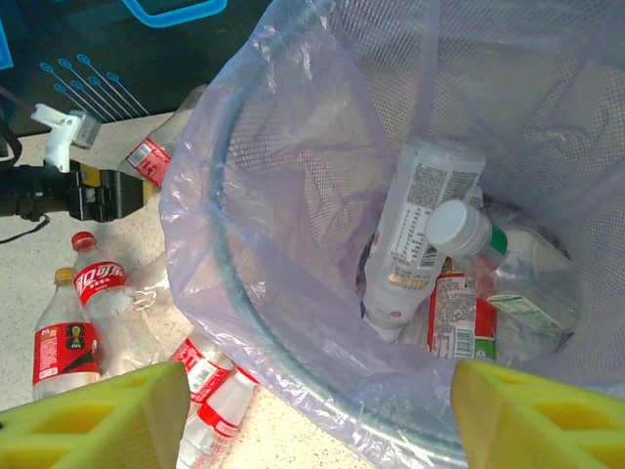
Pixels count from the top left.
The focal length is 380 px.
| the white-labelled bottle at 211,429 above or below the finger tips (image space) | Below. |
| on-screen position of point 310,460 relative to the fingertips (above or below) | Below. |
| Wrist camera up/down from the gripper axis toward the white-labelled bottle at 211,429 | Down. |
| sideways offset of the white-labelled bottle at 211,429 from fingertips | 106 mm left. |
